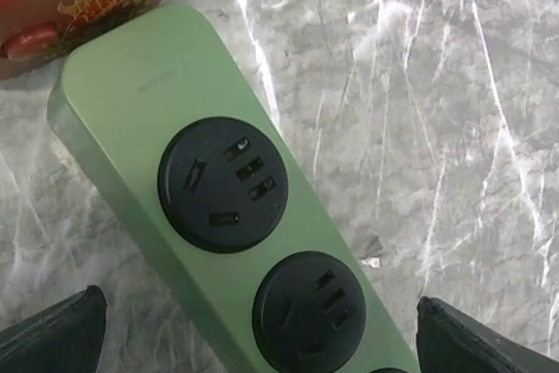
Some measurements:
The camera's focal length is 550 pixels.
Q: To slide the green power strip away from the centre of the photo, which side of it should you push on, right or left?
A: right
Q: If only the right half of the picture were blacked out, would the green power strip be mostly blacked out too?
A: no
